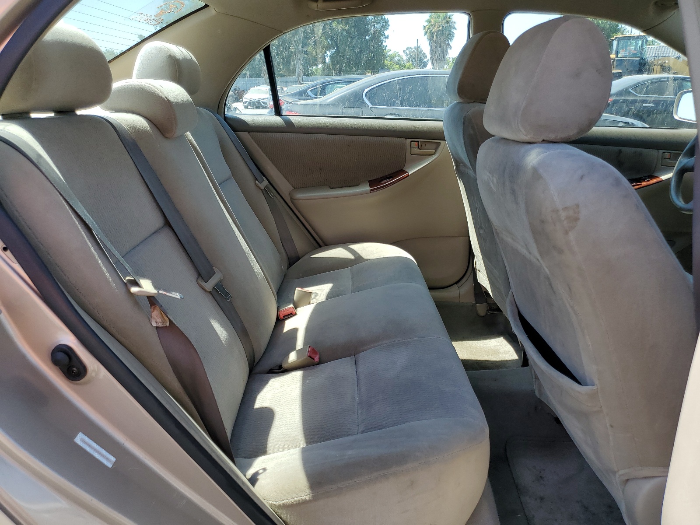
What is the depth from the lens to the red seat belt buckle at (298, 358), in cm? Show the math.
Opposite edges: (281, 363), (319, 355)
Physical size across the line of sight: about 10.2 cm
Size in pixels = sqrt((319 - 281)^2 + (363 - 355)^2) = 39 px
Focal length: about 530 px
Depth = focal length * physical size / size in pixels = 530 * 10.2 / 39 = 138.6 cm
